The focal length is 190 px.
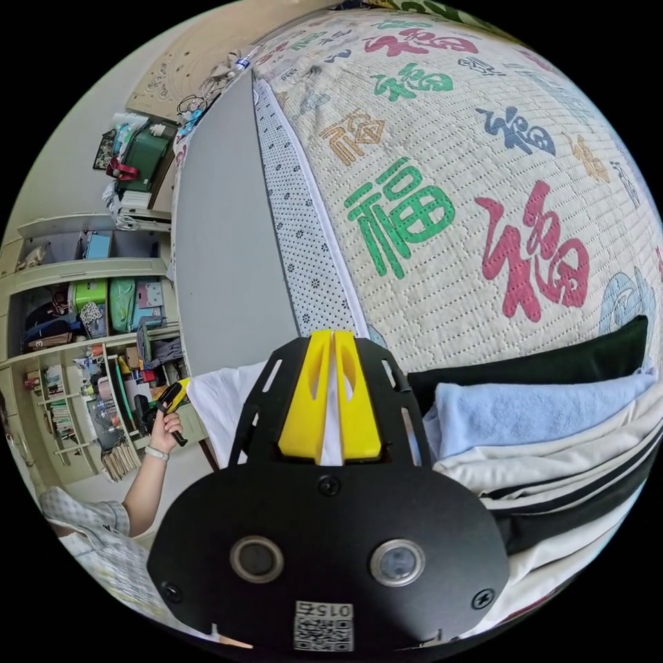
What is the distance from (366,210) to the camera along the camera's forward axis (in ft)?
0.546

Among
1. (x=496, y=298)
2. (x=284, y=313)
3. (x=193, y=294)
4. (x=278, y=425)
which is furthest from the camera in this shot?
(x=193, y=294)

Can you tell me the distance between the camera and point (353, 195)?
17.0 cm

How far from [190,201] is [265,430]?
0.631 metres

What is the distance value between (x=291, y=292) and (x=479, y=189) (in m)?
0.219

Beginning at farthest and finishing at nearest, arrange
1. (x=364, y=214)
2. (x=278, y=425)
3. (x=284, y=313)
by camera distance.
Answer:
(x=284, y=313) > (x=364, y=214) > (x=278, y=425)

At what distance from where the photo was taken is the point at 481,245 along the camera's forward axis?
121mm

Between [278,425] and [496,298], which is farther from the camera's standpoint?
[496,298]

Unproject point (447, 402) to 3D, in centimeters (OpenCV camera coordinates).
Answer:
(8.1, 4.6, 12.1)

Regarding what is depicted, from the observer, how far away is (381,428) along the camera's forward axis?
66 mm

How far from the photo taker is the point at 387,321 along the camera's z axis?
6.95 inches

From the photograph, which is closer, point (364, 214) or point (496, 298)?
point (496, 298)

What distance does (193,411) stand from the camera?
5.335 ft

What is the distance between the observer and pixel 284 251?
0.219 metres

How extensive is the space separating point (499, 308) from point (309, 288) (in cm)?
18.4

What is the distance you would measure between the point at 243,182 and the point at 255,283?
190 mm

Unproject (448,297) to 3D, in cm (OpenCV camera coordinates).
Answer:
(9.5, -3.4, 14.4)

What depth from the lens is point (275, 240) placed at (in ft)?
0.726

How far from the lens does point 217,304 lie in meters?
0.310

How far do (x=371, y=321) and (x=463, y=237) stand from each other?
11.3 cm

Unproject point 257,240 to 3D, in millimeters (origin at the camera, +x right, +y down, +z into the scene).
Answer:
(-105, -134, 238)

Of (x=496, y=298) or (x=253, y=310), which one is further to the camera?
(x=253, y=310)

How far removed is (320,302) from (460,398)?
158 millimetres
